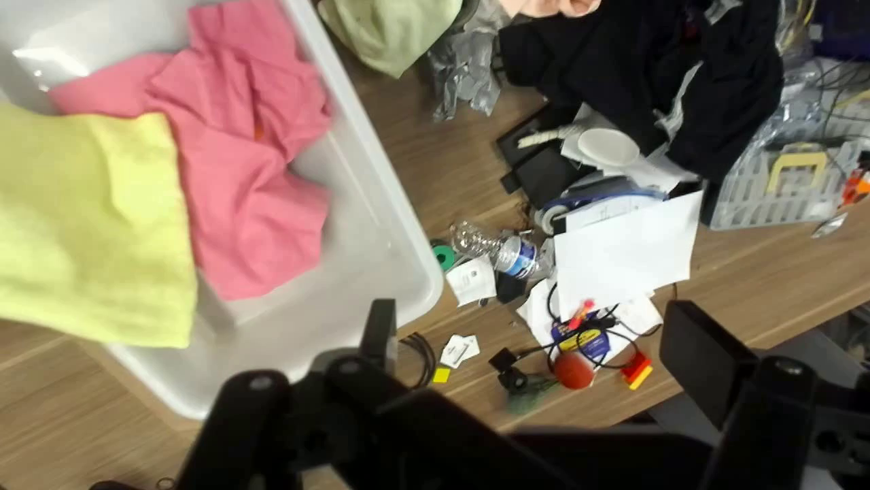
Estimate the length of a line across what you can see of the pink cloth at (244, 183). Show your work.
Real size ≈ 21.0 cm
Opposite edges: (167, 53), (298, 274)
Size in pixels = sqrt((298 - 167)^2 + (274 - 53)^2) = 257 px
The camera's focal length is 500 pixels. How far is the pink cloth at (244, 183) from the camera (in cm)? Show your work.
Distance from the camera = focal length * real size / size in pixels = 500 * 21.0 / 257 = 40.9 cm
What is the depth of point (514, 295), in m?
0.927
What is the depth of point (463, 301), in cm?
91.0
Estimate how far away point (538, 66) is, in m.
0.683
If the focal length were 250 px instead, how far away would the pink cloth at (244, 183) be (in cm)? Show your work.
Distance from the camera = focal length * real size / size in pixels = 250 * 21.0 / 257 = 20.4 cm
